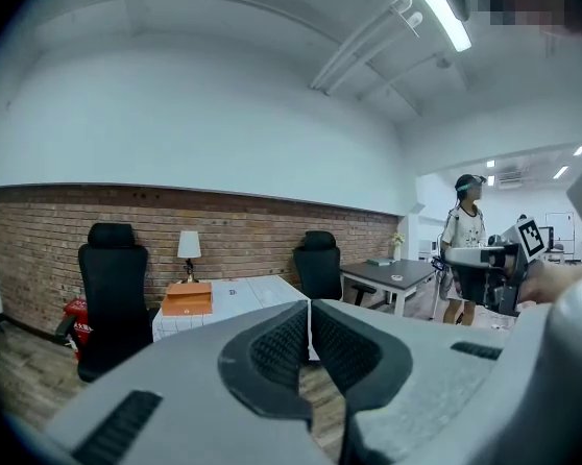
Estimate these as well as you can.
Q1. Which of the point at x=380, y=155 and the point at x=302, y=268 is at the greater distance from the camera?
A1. the point at x=380, y=155

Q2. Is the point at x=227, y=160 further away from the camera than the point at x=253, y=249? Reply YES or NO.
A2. NO

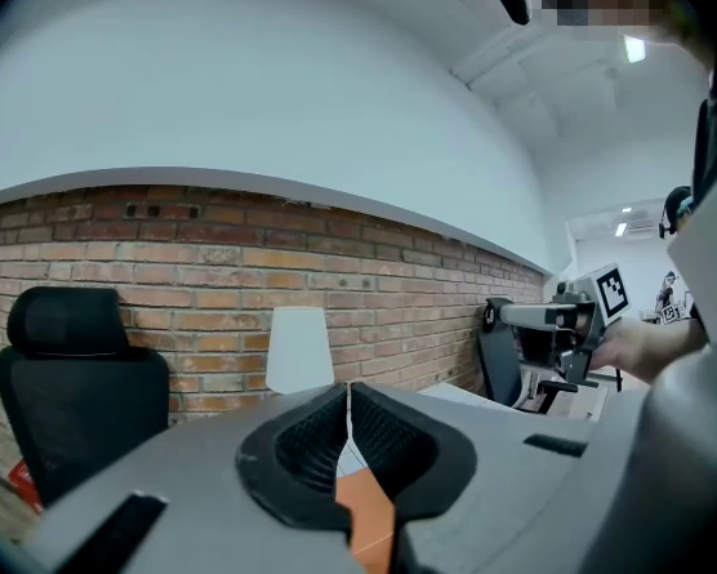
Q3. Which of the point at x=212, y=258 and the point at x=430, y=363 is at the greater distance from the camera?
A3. the point at x=430, y=363

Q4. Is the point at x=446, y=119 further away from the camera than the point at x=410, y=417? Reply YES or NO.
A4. YES

